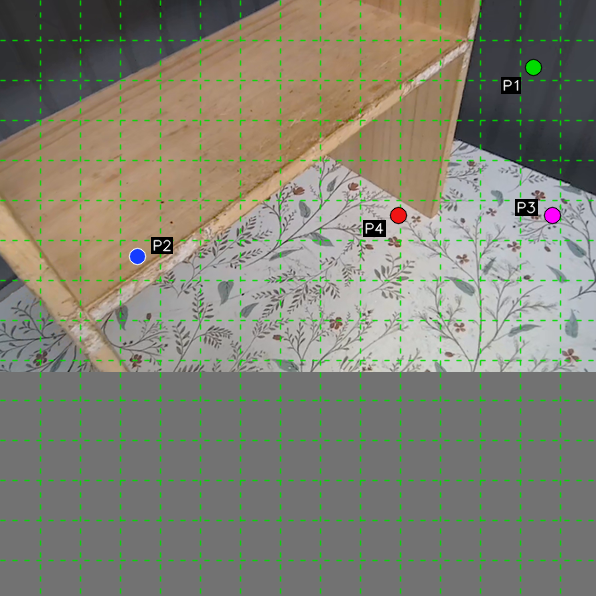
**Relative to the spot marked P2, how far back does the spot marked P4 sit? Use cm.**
30.1 cm

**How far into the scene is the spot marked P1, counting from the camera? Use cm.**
59.5 cm

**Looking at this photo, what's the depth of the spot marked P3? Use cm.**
55.0 cm

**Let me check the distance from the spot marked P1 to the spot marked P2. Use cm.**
54.0 cm

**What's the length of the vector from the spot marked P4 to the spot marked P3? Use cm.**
18.3 cm

